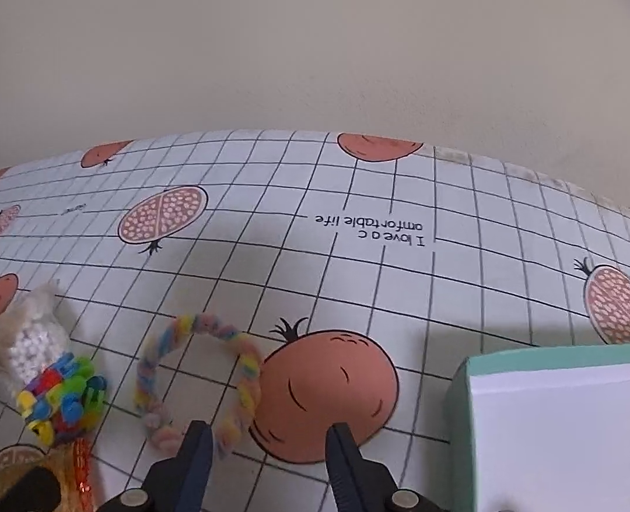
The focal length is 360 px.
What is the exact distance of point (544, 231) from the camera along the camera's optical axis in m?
0.213

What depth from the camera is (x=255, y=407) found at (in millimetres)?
149

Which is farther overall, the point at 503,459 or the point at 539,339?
the point at 539,339

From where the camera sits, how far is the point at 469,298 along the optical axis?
7.11 inches

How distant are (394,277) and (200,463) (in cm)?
14.1

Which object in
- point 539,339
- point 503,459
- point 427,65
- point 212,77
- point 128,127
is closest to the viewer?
point 503,459

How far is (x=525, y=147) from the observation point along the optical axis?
0.924ft

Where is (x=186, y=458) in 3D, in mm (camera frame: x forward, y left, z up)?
(78, 33, -52)

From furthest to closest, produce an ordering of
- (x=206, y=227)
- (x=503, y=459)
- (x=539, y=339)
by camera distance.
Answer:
(x=206, y=227) → (x=539, y=339) → (x=503, y=459)

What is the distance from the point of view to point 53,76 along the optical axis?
355 millimetres

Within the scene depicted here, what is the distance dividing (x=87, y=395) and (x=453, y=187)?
0.262 meters

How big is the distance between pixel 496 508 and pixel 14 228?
0.465m

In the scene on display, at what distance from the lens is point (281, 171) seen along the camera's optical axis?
0.887 feet

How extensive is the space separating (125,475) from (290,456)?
0.081 meters

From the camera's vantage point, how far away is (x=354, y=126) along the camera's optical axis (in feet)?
1.046

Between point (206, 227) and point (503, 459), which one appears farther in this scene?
point (206, 227)

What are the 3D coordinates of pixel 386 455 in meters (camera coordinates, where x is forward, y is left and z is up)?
(0.131, -0.032, -0.081)

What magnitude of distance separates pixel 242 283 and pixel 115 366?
0.282ft

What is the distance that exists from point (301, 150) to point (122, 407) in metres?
0.228

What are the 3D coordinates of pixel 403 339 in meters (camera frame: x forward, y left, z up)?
(0.168, -0.044, -0.039)

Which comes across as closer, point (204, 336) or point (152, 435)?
point (152, 435)

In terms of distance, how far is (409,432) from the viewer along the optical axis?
13.6 centimetres

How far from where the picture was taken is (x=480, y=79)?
26.4cm
